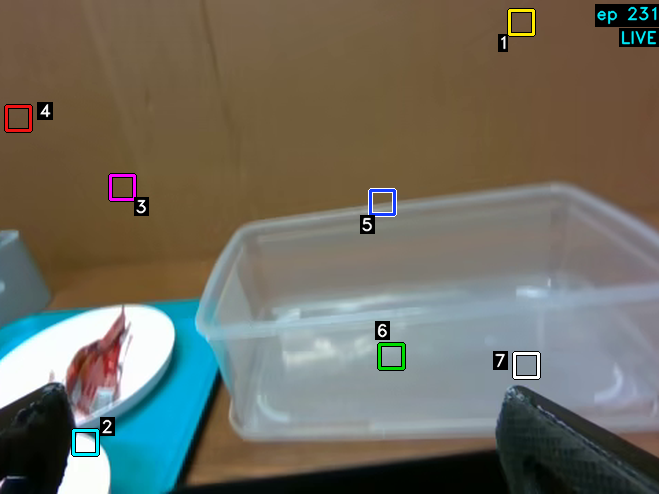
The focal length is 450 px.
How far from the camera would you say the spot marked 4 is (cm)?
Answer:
57.4 centimetres
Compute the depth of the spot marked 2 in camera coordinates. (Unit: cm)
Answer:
27.9 centimetres
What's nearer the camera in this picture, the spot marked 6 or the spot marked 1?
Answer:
the spot marked 6
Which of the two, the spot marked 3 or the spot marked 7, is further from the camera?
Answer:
the spot marked 3
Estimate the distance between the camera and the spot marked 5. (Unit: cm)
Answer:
61.3 centimetres
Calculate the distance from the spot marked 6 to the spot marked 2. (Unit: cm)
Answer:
21.0 centimetres
